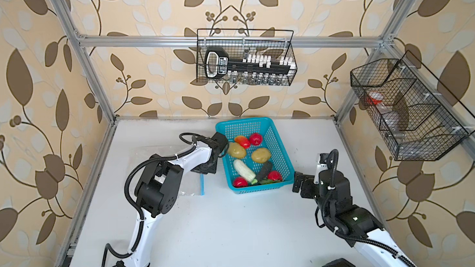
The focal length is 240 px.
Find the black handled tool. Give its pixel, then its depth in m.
(218, 63), 0.847 m
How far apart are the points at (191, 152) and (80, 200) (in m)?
0.626
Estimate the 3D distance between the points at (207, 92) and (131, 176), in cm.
70.8
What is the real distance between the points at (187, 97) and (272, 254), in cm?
77.3
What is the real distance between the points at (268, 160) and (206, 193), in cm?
30.8
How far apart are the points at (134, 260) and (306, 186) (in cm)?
52.3
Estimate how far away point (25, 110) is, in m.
0.700
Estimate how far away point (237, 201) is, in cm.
93.0
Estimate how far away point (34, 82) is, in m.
0.734
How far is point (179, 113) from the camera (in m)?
1.234
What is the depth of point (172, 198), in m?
0.598
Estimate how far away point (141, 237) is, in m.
0.611
